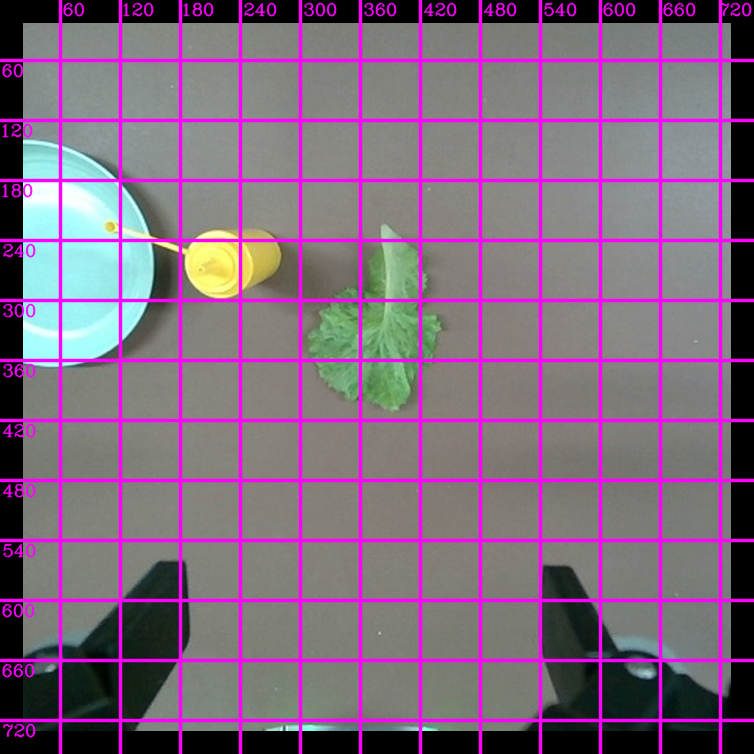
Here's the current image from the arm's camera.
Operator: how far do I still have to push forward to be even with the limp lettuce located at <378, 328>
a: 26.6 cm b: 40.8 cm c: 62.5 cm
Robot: b: 40.8 cm
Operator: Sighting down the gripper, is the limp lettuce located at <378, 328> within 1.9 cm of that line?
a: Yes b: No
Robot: b: No
